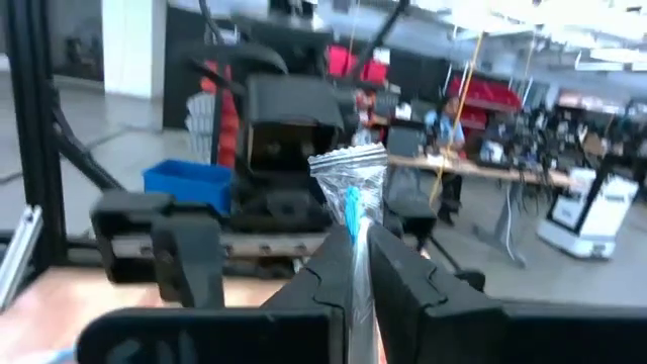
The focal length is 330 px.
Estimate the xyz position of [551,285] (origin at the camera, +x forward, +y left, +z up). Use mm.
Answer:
(2457, -1720, -775)

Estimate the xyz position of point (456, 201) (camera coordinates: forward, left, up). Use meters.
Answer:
(3.183, -1.283, -0.177)

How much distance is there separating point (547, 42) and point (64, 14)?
267.24 inches

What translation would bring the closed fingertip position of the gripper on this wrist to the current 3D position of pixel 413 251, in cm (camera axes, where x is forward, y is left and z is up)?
(-2.5, -1.2, 0.1)

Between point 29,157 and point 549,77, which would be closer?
point 29,157

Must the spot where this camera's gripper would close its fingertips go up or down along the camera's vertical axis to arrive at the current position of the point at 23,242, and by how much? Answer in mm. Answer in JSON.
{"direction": "down", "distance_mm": 67}

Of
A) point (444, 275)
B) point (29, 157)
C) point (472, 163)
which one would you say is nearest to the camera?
point (444, 275)

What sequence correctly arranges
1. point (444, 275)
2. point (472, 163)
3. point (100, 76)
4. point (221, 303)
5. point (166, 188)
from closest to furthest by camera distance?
point (444, 275) → point (221, 303) → point (166, 188) → point (472, 163) → point (100, 76)

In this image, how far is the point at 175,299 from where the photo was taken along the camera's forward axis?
16.5 cm

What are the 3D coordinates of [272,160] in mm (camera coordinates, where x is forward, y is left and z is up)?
(181, 29, 13)

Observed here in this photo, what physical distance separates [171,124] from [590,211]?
485.2cm

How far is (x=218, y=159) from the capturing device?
2581 mm

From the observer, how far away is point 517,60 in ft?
15.687

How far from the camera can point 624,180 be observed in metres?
2.881

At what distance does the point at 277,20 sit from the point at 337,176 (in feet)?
0.424

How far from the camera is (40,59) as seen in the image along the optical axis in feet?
1.428

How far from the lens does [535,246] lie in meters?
3.103

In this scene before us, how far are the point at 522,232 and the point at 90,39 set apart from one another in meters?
5.852

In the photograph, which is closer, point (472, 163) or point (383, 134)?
point (383, 134)

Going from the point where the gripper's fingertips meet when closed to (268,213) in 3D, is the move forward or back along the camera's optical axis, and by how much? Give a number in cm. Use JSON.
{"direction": "forward", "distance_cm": 7.6}

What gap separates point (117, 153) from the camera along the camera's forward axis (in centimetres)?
327.3

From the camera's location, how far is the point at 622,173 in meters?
2.865

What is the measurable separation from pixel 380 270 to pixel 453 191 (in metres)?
3.321

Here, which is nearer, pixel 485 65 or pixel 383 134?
pixel 383 134

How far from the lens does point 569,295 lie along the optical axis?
2.361m

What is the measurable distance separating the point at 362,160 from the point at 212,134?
2549 mm

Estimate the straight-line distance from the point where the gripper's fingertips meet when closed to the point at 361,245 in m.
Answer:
0.010
